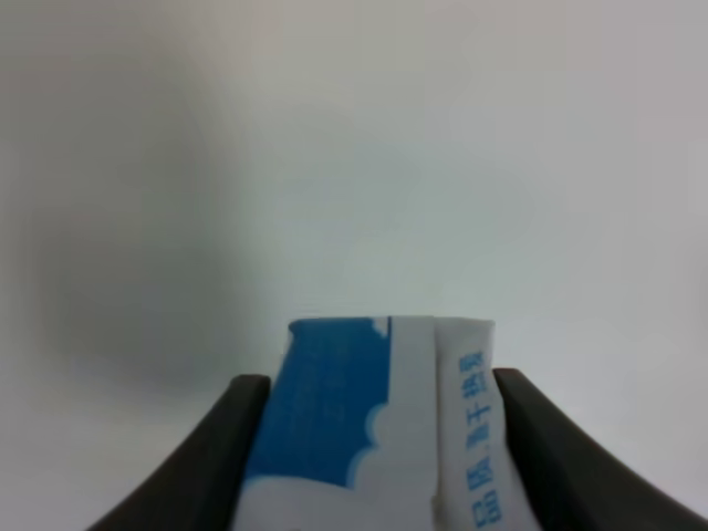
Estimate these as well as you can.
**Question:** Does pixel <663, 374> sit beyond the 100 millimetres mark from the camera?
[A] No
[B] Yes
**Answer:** B

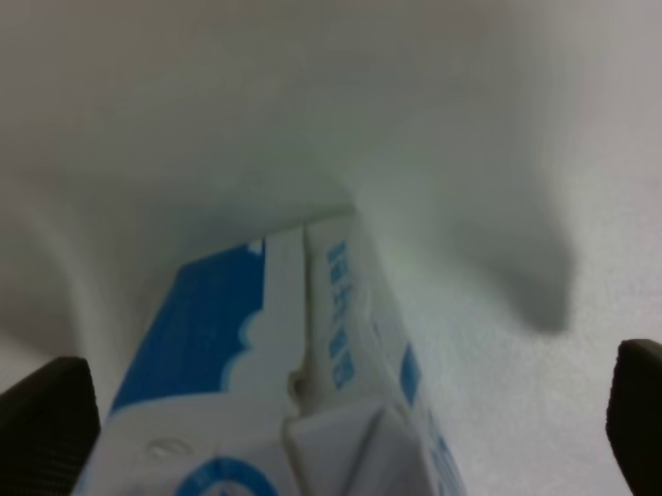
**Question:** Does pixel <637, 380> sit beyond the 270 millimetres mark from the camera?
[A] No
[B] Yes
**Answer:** A

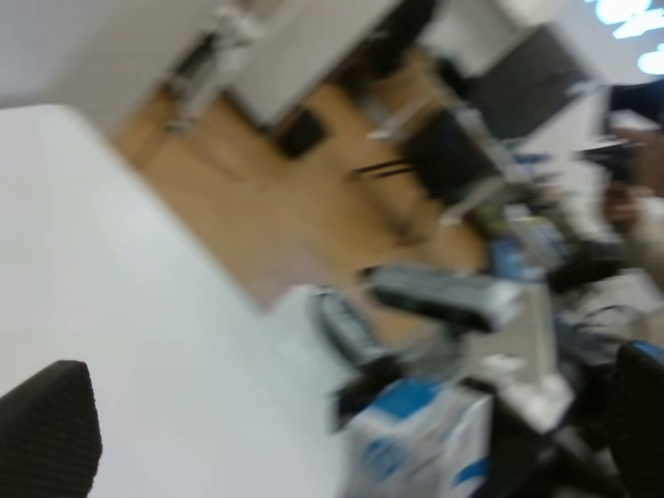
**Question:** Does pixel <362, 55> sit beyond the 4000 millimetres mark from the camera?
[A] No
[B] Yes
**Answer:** A

